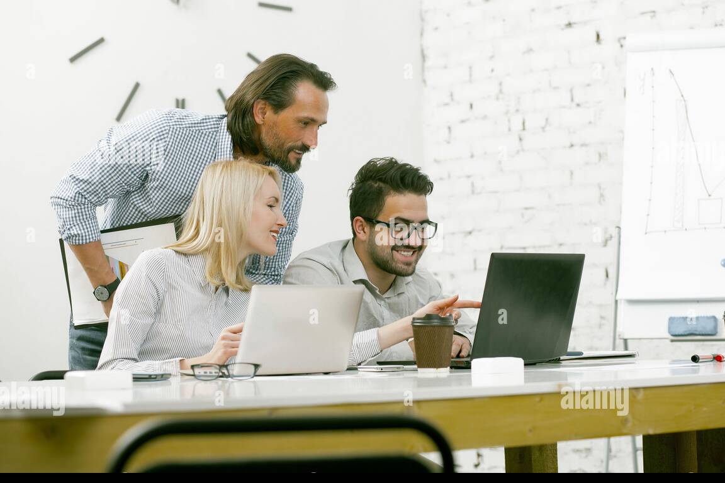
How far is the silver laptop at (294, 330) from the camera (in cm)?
430.5
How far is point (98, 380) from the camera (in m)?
3.95
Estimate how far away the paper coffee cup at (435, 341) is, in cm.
425.0
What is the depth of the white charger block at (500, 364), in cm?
413.4
